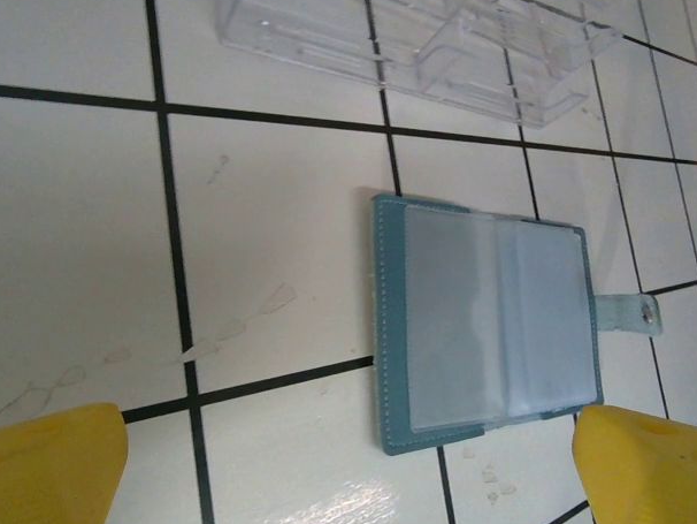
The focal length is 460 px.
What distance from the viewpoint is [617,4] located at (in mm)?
361

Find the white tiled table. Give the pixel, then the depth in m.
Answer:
(276,213), 0.172 m

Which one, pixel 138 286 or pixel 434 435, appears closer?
pixel 138 286

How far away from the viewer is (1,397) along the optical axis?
0.120 meters

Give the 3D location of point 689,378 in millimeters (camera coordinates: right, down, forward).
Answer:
(244, 83, 326)

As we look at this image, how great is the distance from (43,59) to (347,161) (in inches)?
4.39

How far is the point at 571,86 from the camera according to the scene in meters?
0.304

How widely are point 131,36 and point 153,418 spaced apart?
12.7 cm

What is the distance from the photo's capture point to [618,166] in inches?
12.63

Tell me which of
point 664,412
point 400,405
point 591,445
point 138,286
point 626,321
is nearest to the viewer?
point 591,445

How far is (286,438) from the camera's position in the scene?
0.526 feet

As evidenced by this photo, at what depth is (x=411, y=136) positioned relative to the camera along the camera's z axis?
0.217 m

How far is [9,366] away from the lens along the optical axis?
12.2 cm

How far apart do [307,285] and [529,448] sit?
0.473ft

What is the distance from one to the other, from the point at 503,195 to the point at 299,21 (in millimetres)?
135

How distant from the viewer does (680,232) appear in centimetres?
35.7

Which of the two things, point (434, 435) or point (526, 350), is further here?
point (526, 350)

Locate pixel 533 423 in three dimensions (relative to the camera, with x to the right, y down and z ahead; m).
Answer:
(0.094, 0.082, 0.231)
